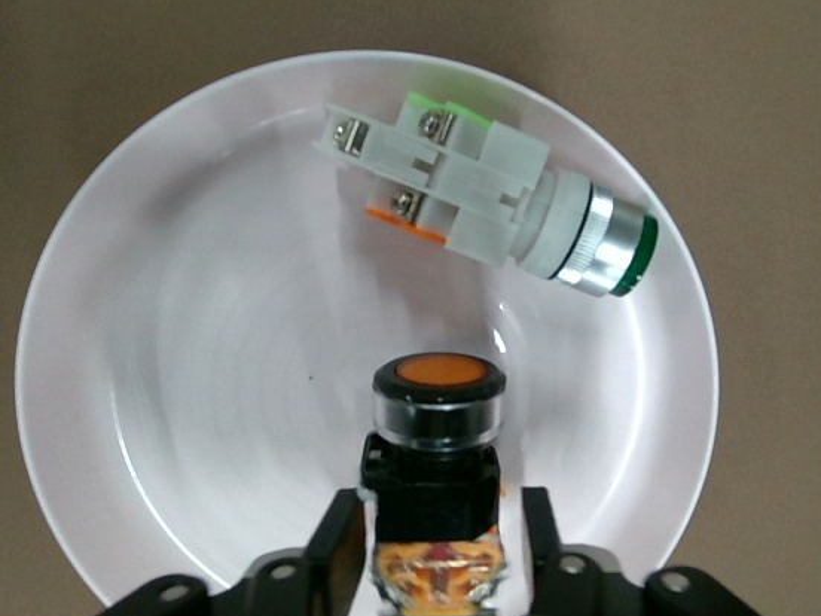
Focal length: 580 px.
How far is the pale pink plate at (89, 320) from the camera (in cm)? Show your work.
Real span ≈ 17.6 cm
Edge pixels: (18, 336), (708, 307)
Span in pixels = √((708 − 18)² + (336 − 307)²) = 691 px
Depth = focal length × real span / span in pixels = 580 × 17.6 / 691 = 14.8 cm
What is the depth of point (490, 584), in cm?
15.1
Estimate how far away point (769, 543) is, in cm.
19.0
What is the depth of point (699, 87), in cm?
16.3
